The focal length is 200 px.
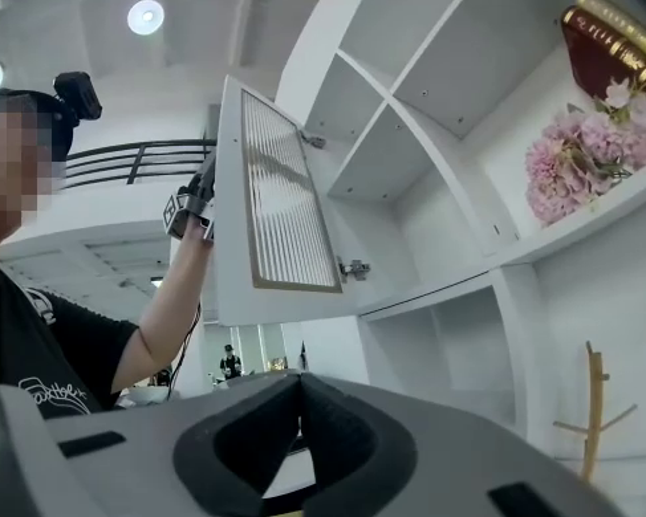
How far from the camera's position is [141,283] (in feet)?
8.62

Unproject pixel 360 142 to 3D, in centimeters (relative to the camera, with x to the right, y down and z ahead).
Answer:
(7.9, -24.0, 38.8)

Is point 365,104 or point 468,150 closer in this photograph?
point 468,150

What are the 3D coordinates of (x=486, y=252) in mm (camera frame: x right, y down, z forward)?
(173, -9, 185)

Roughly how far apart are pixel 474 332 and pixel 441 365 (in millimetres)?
119

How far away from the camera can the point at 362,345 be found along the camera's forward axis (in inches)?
15.66

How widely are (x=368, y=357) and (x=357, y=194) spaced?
0.41 m

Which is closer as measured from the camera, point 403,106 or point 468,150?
point 403,106

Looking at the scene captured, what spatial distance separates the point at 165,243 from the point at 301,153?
244.1 cm

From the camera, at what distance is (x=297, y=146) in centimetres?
52.4

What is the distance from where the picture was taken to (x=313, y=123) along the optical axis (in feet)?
2.05

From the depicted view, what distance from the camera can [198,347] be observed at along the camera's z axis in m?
1.10

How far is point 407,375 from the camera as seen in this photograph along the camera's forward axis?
385 millimetres

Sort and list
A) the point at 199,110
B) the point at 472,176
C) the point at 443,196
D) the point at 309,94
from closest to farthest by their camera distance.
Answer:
the point at 472,176, the point at 443,196, the point at 309,94, the point at 199,110

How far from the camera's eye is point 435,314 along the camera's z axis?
486 millimetres

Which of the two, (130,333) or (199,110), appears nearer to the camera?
(130,333)

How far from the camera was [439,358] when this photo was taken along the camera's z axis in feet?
1.45

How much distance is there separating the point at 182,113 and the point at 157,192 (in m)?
2.04

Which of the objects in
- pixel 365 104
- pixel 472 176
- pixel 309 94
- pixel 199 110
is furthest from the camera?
pixel 199 110

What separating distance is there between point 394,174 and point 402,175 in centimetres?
2.8

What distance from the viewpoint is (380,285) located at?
0.47 m

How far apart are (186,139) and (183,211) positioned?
8.744ft

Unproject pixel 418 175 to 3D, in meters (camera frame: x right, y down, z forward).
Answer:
(0.263, -0.229, 0.516)
